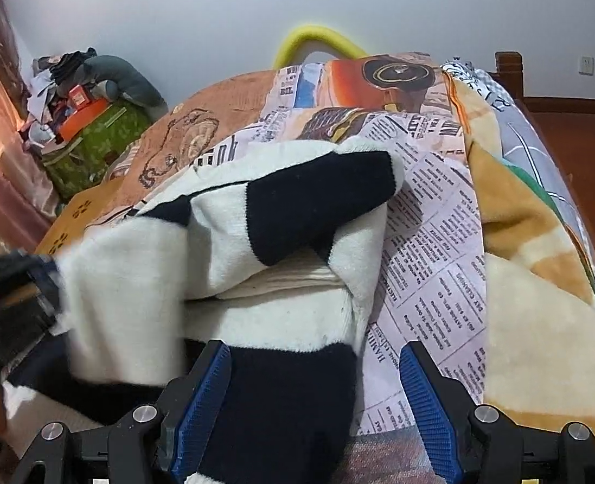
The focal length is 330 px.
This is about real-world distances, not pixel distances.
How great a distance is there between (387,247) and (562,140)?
1402 millimetres

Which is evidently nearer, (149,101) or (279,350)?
(279,350)

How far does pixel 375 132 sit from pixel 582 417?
0.966ft

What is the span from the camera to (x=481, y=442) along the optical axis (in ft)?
0.199

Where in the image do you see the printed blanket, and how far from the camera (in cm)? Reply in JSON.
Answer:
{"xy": [437, 243], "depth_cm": 21.2}

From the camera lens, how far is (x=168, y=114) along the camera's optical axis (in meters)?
0.798

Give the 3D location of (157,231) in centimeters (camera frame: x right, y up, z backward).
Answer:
(-9.1, 0.8, -20.5)

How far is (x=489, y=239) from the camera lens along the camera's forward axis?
0.225 metres

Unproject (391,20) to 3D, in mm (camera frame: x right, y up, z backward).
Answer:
(372, 925, -1128)

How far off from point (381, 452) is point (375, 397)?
3.7cm

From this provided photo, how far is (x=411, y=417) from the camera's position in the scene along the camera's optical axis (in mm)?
172

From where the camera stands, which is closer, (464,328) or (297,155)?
(464,328)

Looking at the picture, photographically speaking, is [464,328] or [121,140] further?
[121,140]

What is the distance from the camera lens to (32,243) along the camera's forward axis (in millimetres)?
1412

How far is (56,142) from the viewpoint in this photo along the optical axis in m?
1.360

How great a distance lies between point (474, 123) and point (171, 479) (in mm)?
508

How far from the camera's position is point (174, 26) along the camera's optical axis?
4.252 feet

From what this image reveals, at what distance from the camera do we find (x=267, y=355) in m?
0.212
